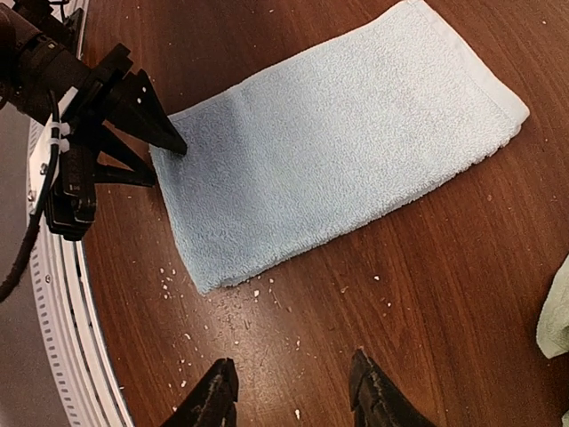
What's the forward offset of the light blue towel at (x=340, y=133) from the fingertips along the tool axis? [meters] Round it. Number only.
0.17
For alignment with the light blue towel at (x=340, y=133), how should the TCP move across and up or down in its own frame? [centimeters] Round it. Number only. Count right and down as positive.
+4, -5
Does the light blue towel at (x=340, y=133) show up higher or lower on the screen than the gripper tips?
higher
